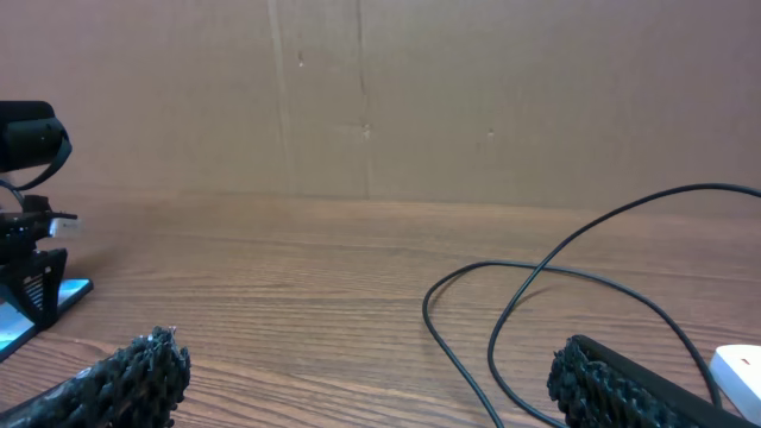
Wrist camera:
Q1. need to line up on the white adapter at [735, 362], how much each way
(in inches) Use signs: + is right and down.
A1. (+10.3, +5.7)

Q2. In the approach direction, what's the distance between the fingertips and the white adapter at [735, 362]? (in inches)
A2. 5.5

